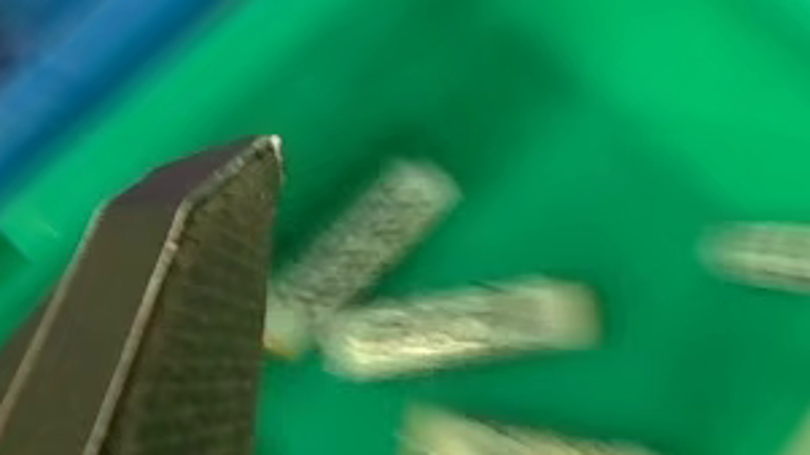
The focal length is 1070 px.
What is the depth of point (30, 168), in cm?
16.3
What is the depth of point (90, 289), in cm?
7.0
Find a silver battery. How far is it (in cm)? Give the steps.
Position in the image: (388, 219)
Edge pixels: (325, 228), (378, 282)
Size in pixels = sqrt((378 - 325)^2 + (282 - 228)^2) = 76 px
Actual size ≈ 1.5 cm
Distance from the camera = focal length * actual size / size in pixels = 1070 * 1.5 / 76 = 21.1 cm
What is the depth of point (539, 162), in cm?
22.8
